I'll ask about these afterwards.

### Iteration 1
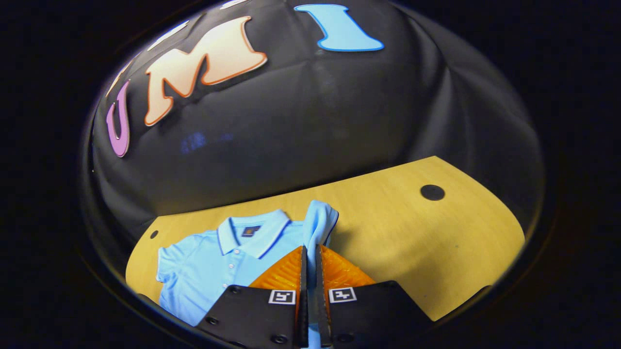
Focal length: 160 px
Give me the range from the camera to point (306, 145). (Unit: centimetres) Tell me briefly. Looking through the camera, point (306, 145) is about 32.5 centimeters away.

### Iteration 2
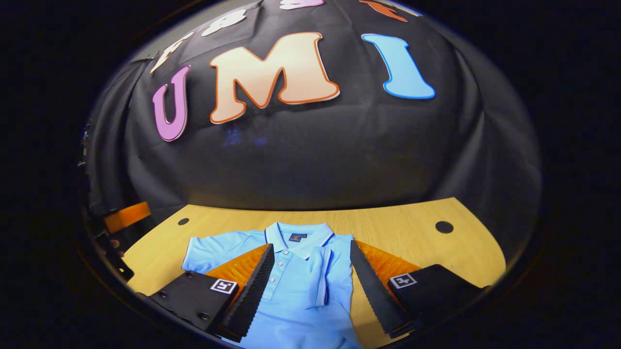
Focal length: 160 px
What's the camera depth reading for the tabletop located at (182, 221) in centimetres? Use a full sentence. Judging by eye, the tabletop located at (182, 221) is 41.8 centimeters from the camera.
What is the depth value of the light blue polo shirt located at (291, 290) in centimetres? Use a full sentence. The light blue polo shirt located at (291, 290) has a depth from the camera of 19.9 centimeters.
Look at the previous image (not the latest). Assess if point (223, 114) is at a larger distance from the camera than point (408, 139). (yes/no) no

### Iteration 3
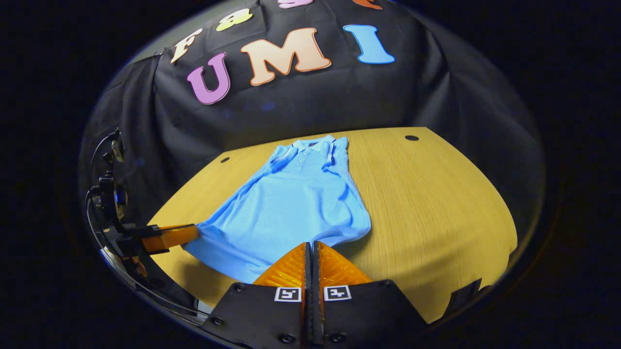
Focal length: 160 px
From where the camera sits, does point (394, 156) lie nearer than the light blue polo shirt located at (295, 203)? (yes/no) no
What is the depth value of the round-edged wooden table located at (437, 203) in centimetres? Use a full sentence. From where the picture was taken, the round-edged wooden table located at (437, 203) is about 22.8 centimeters away.
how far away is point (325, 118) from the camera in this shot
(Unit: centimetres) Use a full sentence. From the viewpoint of this photo, point (325, 118) is 62.6 centimeters away.
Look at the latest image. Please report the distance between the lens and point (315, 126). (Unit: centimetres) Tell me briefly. The distance from the camera to point (315, 126) is 66.1 centimeters.
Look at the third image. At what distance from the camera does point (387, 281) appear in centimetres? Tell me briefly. Looking through the camera, point (387, 281) is about 6.2 centimeters away.
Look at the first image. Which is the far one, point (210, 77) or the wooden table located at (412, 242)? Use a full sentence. Measured from the camera, the farther of point (210, 77) and the wooden table located at (412, 242) is point (210, 77).
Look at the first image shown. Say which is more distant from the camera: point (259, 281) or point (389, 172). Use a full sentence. Between point (259, 281) and point (389, 172), the more distant from the lens is point (389, 172).
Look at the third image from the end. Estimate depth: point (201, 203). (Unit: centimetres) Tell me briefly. Measured from the camera, point (201, 203) is 37.2 centimeters away.
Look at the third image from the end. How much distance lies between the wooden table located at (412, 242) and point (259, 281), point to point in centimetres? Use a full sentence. The straight-line distance between the wooden table located at (412, 242) and point (259, 281) is 20.9 centimeters.
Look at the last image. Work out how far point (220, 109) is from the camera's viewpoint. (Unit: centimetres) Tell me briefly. The picture puts point (220, 109) at a depth of 59.6 centimeters.
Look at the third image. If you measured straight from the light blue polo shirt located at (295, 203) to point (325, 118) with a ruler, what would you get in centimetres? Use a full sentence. Taking depth into account, the light blue polo shirt located at (295, 203) and point (325, 118) are 47.9 centimeters apart.
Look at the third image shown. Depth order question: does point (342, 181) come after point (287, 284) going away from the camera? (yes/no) yes
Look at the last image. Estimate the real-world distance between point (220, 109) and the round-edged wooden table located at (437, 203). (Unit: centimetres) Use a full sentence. The 3D distance between point (220, 109) and the round-edged wooden table located at (437, 203) comes to 90.2 centimeters.
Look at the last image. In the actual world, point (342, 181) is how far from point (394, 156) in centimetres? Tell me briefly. As the crow flies, point (342, 181) to point (394, 156) is 19.5 centimeters.
